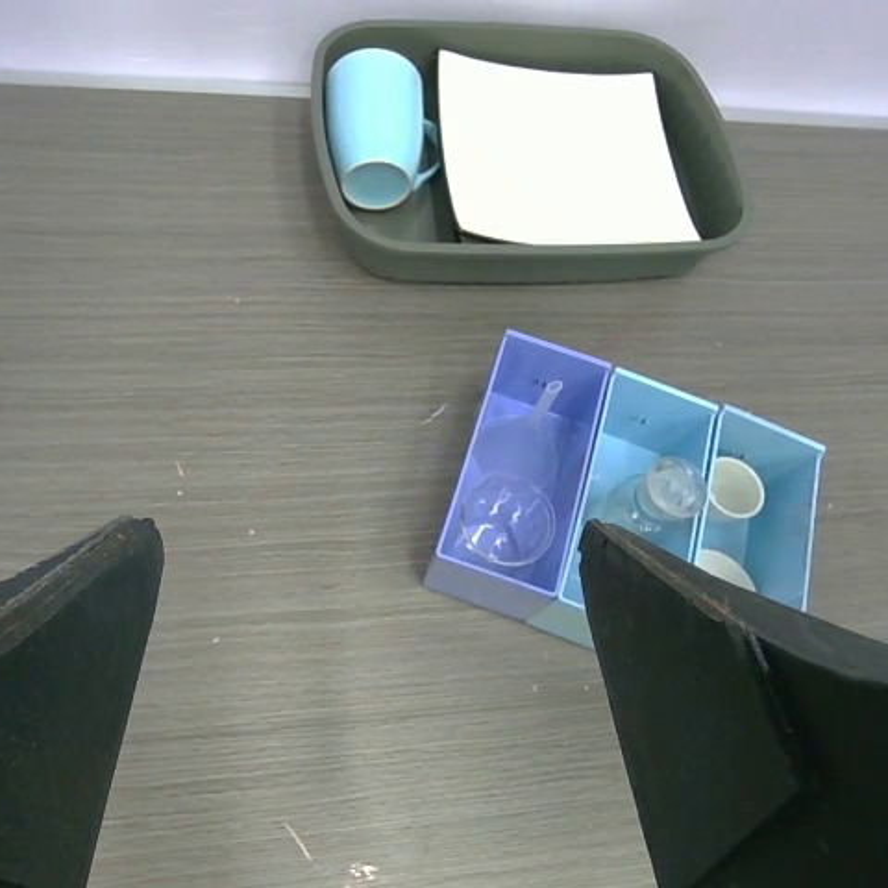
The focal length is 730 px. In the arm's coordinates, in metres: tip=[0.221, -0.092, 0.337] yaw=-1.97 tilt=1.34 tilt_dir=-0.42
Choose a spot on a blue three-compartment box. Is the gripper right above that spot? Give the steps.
Blue three-compartment box: pixel (600, 420)
Spot straight below the gripper: (311, 718)
Gap right in the image ≈ 0.175 m
Gap up in the image ≈ 0.175 m
Image right, in the arm's axes = (cos(yaw), sin(yaw)) = (cos(-1.97), sin(-1.97)) = (-0.389, -0.921)
Image up, in the arm's axes = (-sin(yaw), cos(yaw)) = (0.921, -0.389)
Move = gap right · image right + gap up · image up = 0.175 · (-0.389, -0.921) + 0.175 · (0.921, -0.389) = (0.093, -0.229) m
Goal = tip + move = (0.221, -0.092) + (0.093, -0.229) = (0.314, -0.321) m
Distance to move = √(0.093² + (-0.229)²) = 0.247 m
Lined up (within 0.02 m)? 0.247 ≥ 0.02, so no
